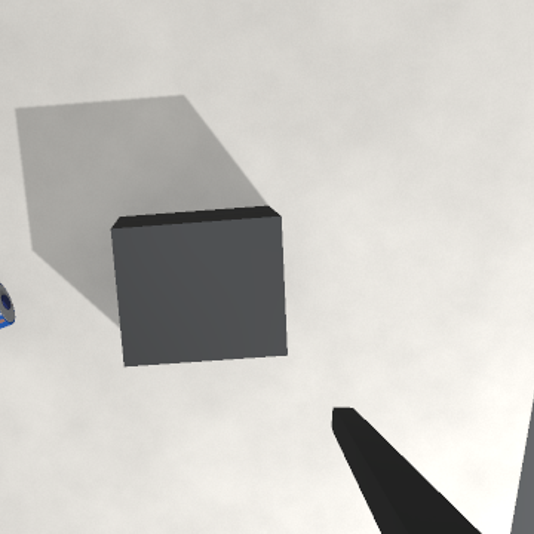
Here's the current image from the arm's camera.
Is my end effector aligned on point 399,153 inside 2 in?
no
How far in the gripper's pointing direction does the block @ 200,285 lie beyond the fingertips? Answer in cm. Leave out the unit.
10.3
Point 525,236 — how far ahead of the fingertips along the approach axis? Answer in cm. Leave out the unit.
14.2
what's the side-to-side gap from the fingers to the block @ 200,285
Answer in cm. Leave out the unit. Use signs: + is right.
+2.0
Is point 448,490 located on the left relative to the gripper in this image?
no
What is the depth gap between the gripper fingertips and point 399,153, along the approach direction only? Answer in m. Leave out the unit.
0.143
